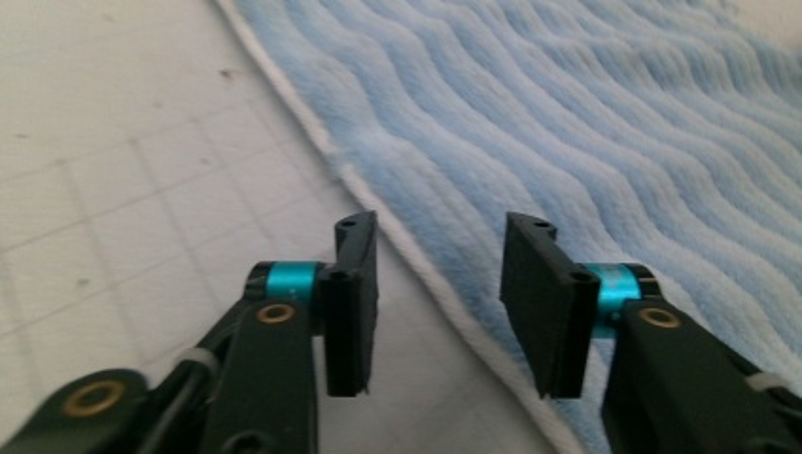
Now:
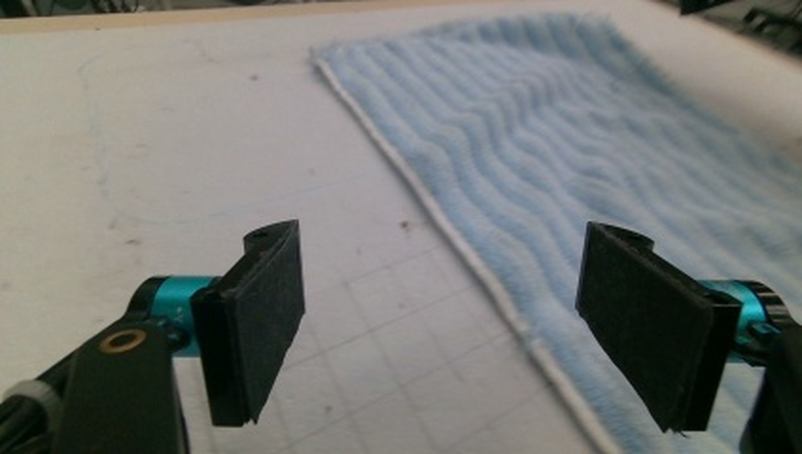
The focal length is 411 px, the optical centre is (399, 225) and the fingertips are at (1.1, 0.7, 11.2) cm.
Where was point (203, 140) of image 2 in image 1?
out of view
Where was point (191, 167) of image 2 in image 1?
out of view
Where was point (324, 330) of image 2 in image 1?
[93, 194]
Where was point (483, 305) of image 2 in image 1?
[307, 153]
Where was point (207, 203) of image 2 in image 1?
out of view
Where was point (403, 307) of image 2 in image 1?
[207, 163]
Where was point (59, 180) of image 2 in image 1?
out of view
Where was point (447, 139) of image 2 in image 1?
out of view
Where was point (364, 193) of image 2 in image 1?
[177, 41]
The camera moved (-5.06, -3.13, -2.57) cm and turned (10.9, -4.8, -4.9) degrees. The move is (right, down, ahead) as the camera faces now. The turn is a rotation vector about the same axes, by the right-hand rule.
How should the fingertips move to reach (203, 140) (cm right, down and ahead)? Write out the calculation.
In image 1: out of view, so can't triangulate
Depth ≈ 21.5 cm
Right of the camera = (x - centre x) * depth / focal length = (203 - 399) * 21.5 / 411 = -10.3 cm
Down from the camera = (y - centre y) * depth / focal length = (140 - 225) * 21.5 / 411 = -4.4 cm
Offset = (right, down, depth) - fingertips = (-10.3, -4.4, 21.5) - (1.1, 0.7, 11.2) = (-11.4, -5.1, 10.3) cm
Between the fingers? no
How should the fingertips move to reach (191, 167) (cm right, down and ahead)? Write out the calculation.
In image 1: out of view, so can't triangulate
Depth ≈ 20.1 cm
Right of the camera = (x - centre x) * depth / focal length = (191 - 399) * 20.1 / 411 = -10.2 cm
Down from the camera = (y - centre y) * depth / focal length = (167 - 225) * 20.1 / 411 = -2.8 cm
Offset = (right, down, depth) - fingertips = (-10.2, -2.8, 20.1) - (1.1, 0.7, 11.2) = (-11.3, -3.5, 8.9) cm
Between the fingers? no
